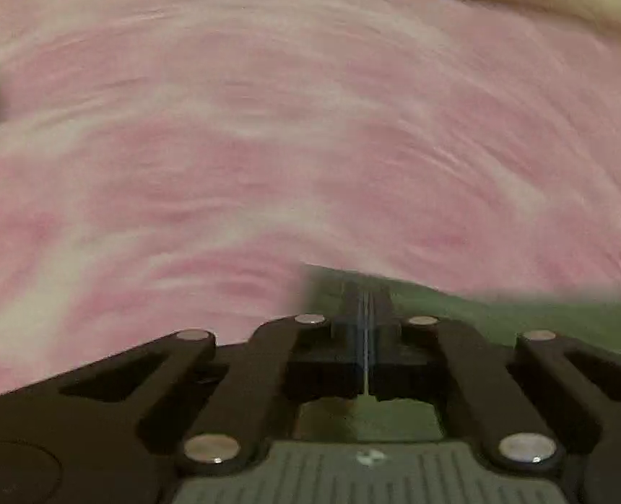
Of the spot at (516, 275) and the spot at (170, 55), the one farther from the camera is the spot at (170, 55).
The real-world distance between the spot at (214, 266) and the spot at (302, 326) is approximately 138 mm.
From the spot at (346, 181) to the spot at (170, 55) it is 164 mm.
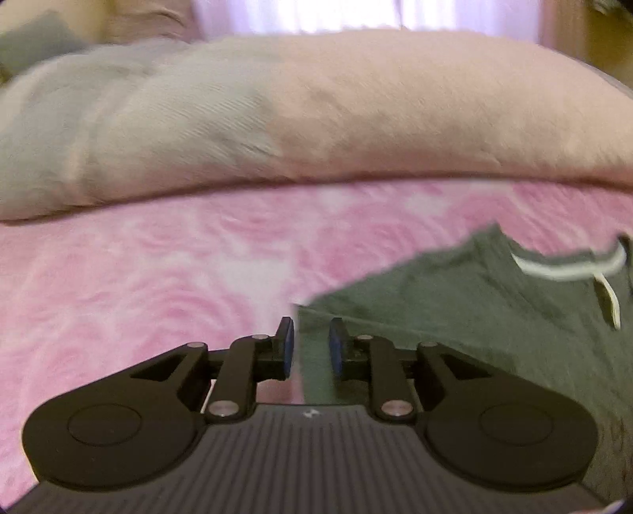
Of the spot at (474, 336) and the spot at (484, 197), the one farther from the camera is the spot at (484, 197).
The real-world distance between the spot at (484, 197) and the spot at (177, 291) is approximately 276 mm.
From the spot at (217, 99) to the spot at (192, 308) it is 203 mm.
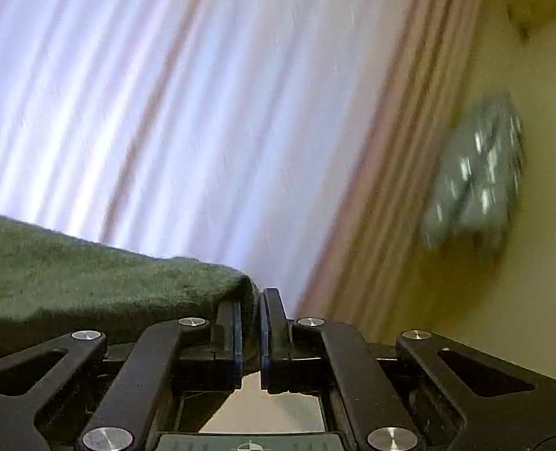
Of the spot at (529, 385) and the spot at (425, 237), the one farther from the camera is the spot at (425, 237).
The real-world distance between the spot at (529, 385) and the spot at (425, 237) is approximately 1810 mm.
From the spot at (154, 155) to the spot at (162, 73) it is 291 mm.
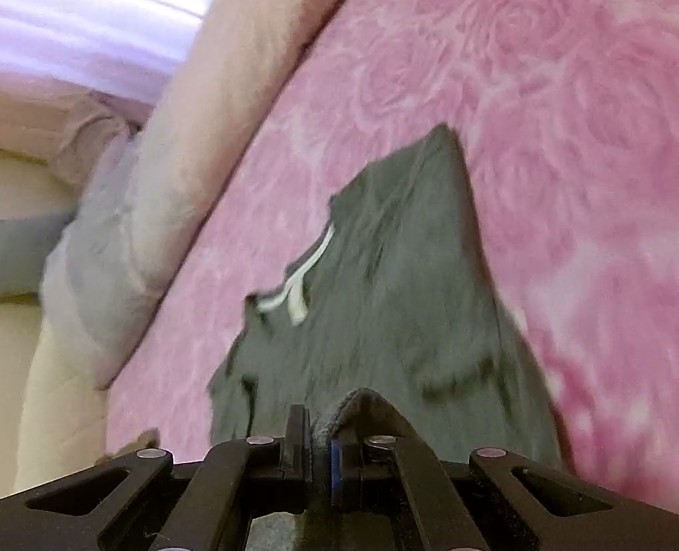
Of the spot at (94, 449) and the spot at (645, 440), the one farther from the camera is the spot at (94, 449).
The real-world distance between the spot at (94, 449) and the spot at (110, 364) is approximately 256 mm.
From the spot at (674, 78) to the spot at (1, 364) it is 1814 mm.
